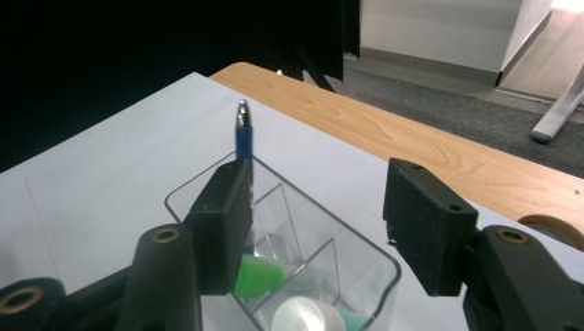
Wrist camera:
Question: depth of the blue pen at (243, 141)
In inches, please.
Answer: The camera is 7.7in from the blue pen at (243, 141).

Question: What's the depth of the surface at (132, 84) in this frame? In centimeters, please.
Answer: Looks like 98.3cm.

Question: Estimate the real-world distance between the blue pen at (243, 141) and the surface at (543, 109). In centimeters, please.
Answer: Close to 151.3cm.

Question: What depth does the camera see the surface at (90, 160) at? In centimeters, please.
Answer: Approximately 40.2cm.

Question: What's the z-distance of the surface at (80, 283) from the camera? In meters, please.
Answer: I'd estimate 0.267m.

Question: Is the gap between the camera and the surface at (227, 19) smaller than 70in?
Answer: Yes

